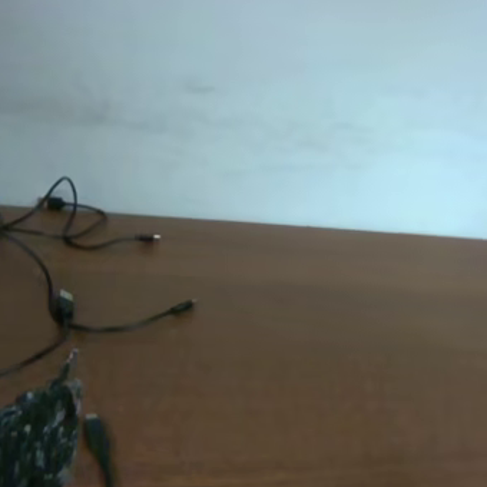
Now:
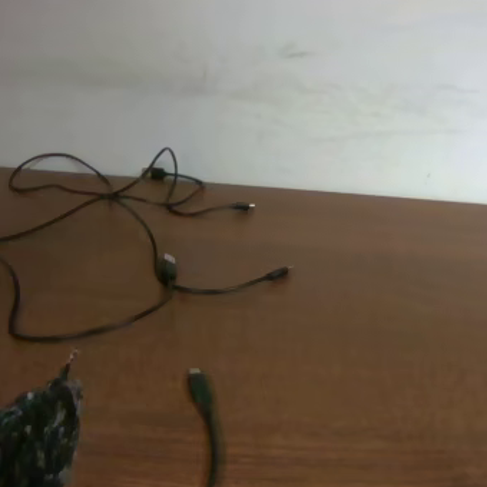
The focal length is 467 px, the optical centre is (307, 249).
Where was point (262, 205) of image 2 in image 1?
[168, 236]
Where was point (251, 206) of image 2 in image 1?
[156, 238]
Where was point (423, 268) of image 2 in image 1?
[324, 296]
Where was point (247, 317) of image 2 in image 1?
[148, 354]
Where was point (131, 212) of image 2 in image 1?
[23, 247]
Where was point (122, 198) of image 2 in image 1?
[14, 231]
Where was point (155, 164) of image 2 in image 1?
[52, 193]
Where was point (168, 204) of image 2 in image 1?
[66, 236]
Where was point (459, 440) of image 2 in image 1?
[355, 463]
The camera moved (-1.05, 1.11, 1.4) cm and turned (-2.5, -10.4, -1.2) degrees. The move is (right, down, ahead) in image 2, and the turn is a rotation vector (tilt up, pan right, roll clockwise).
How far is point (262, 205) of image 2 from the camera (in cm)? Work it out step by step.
In image 1: (168, 236)
Lens distortion: small
Corrected for the turn = (168, 236) rotated by (2.5, 10.4, 1.2) degrees = (257, 214)
Parallax in y = 214 - 205 = 9 px, too small to triangulate
Depth by eye: about 57.8 cm
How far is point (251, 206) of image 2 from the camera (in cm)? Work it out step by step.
In image 1: (156, 238)
Lens distortion: small
Corrected for the turn = (156, 238) rotated by (2.5, 10.4, 1.2) degrees = (246, 216)
Parallax in y = 216 - 206 = 10 px
Pixels from centre = 216 - 249 = -33 px
Depth = (focal length * move down - pixels from centre * move ahead) / parallax = (467 * 1.11 - (-33) * 1.4) / 10 = (518.37 - (-46.2)) / 10 = 564.57 / 10 = 56.5 cm
